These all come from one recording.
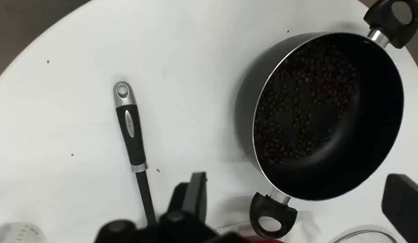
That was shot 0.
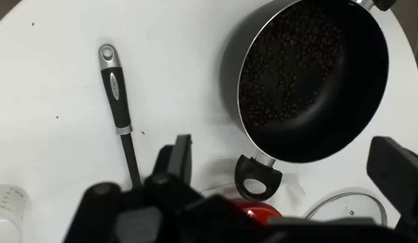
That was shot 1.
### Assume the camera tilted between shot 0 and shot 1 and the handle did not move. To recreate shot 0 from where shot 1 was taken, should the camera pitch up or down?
up

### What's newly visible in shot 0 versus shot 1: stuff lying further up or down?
up

